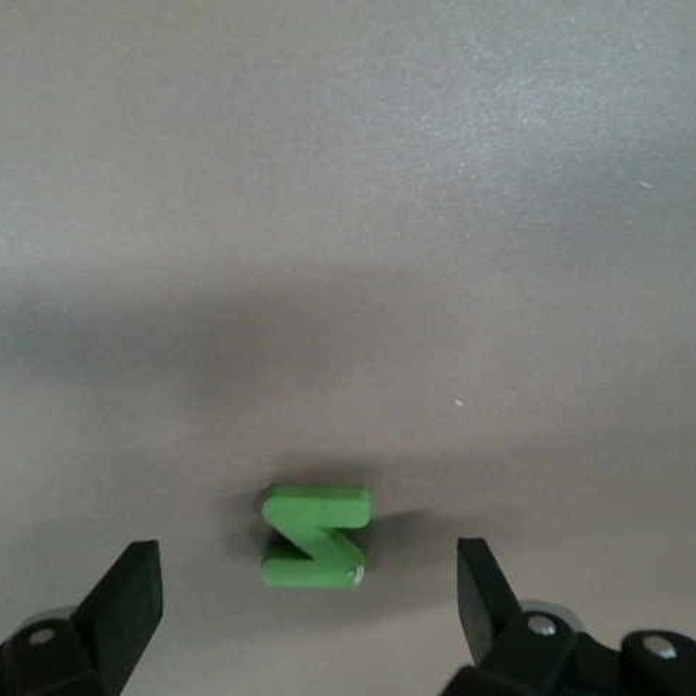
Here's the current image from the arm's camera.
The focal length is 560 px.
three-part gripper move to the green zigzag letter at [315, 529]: Right by 2 millimetres; up by 6 millimetres; forward by 4 millimetres
